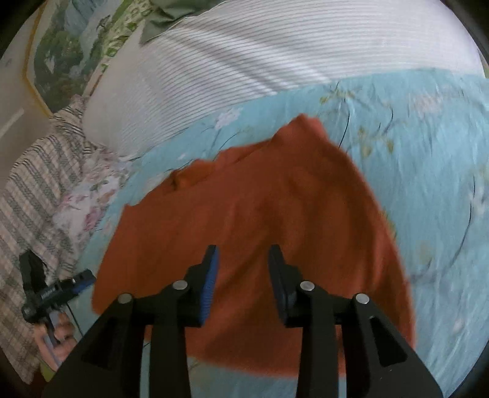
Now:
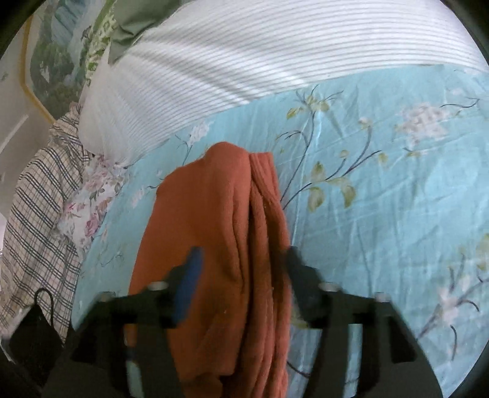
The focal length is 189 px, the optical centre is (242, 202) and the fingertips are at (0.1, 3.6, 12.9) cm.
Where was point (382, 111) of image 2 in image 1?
[395, 98]
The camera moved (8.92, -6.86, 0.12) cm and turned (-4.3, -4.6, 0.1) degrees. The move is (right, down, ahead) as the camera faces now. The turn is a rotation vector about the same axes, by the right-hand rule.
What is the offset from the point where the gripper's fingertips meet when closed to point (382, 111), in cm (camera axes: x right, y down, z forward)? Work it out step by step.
Match in image 1: (395, 98)
Lens distortion: too large to triangulate
Depth by eye: about 14.7 cm
Right of the camera: about 15.4 cm
Down from the camera: about -10.0 cm
Offset = (right, down, depth) - fingertips = (15.4, -10.0, 14.7) - (0.1, 3.6, 12.9) = (15.3, -13.6, 1.8) cm
Would closing now pinch that exact spot? no
